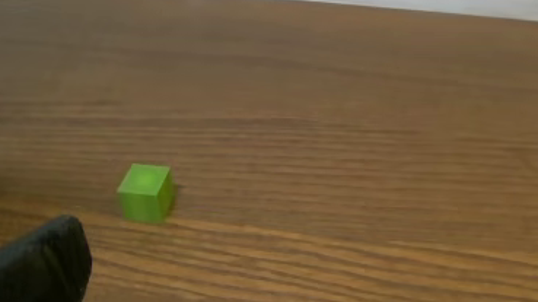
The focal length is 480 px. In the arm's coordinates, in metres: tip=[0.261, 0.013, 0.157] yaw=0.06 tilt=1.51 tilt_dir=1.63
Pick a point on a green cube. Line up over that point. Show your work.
Green cube: at (146, 193)
Where the gripper would land: below the picture
Error right in the picture: about -0.106 m
Error up in the picture: about 0.159 m
Picture right, in the arm's axes = (cos(yaw), sin(yaw)) = (cos(0.06), sin(0.06)) = (0.998, 0.060)
Picture up, in the arm's axes = (-sin(yaw), cos(yaw)) = (-0.060, 0.998)
Move = error right * picture right + error up * picture up = -0.106 * (0.998, 0.060) + 0.159 * (-0.060, 0.998) = (-0.115, 0.152) m
Goal = tip + move = (0.261, 0.013) + (-0.115, 0.152) = (0.146, 0.165) m
Distance to move = sqrt((-0.115)^2 + 0.152^2) = 0.191 m
Lined up to begin with (within 0.02 m)? 0.191 >= 0.02, so no
